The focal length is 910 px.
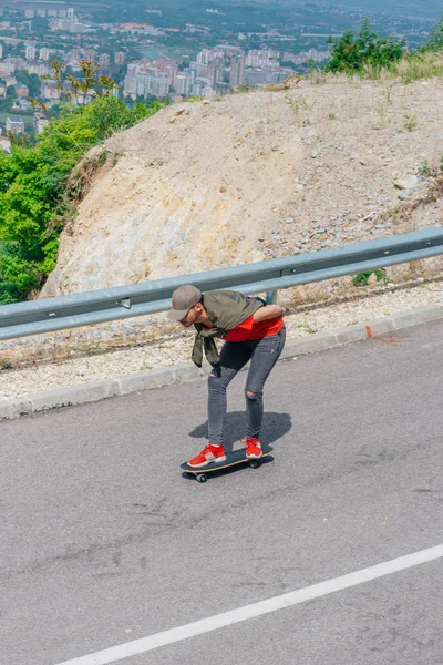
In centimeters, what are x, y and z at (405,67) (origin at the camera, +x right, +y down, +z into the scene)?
(424, -610, 2088)

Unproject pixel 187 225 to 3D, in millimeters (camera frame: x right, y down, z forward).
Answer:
(-680, -2151, 18266)

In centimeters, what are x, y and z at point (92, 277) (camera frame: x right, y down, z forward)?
(-277, -118, 1947)

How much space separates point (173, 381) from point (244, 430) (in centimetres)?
119

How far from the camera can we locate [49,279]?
21.1 m

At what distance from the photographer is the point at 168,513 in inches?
260

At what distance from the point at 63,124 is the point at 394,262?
13908 millimetres

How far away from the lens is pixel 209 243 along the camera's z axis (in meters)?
17.5

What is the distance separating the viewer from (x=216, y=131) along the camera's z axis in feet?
64.5

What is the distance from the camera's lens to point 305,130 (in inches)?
719

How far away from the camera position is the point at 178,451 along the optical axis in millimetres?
7523

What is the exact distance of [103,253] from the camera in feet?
64.0

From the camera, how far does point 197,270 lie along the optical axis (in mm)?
17125

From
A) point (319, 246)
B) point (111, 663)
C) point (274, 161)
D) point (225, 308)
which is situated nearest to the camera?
point (111, 663)

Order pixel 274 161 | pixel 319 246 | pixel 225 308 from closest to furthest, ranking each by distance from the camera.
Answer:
pixel 225 308
pixel 319 246
pixel 274 161

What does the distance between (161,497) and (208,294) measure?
157 centimetres

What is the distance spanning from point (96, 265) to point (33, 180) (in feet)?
15.4

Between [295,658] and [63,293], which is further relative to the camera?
[63,293]

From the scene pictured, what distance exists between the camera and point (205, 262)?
17234 mm

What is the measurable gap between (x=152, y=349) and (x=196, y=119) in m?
12.0

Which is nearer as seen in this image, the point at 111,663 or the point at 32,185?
the point at 111,663

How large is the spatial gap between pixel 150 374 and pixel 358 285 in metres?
3.76

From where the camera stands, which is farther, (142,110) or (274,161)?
(142,110)
